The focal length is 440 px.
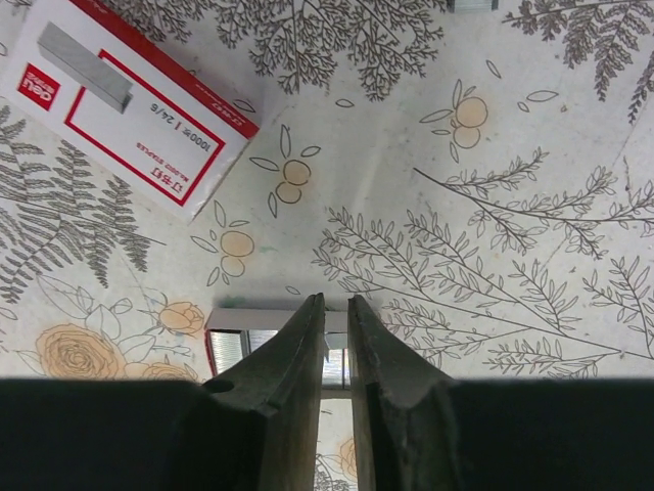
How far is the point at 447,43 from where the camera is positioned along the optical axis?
0.133m

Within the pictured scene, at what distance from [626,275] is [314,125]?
12.9 centimetres

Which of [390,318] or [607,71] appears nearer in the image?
[607,71]

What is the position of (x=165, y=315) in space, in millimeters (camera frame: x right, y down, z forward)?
(-68, 29, 186)

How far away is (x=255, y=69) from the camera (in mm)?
141

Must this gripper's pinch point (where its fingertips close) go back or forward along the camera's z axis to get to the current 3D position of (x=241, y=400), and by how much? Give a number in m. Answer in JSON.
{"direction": "back", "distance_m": 0.084}

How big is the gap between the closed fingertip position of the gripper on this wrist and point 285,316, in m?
0.036

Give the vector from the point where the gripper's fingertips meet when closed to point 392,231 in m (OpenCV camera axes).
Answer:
(0.021, -0.025, 0.012)

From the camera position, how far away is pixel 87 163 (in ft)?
0.521

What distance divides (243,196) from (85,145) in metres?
0.052

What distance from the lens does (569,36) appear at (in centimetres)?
13.0

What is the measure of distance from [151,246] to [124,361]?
63 millimetres

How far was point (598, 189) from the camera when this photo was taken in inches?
5.86

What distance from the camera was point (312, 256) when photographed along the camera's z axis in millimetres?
168

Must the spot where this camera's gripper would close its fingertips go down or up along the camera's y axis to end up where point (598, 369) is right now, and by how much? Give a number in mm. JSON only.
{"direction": "down", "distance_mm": 32}

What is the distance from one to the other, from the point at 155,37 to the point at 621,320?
0.647 feet

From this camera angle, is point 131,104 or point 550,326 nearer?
point 131,104

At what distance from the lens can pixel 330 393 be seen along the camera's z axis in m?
0.197

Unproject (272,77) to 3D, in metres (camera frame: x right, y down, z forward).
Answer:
(-0.017, -0.053, 0.141)

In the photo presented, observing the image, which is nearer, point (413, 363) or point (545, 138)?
point (413, 363)

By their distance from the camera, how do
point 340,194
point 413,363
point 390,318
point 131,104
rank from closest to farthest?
point 413,363, point 131,104, point 340,194, point 390,318

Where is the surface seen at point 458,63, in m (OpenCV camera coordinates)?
(0.041, -0.056, 0.136)

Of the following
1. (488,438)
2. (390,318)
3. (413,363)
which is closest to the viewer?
(488,438)

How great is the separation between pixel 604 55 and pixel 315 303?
4.54 inches

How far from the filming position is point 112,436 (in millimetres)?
31

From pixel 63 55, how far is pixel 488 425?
0.481 feet

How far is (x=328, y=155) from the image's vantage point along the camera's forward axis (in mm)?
151
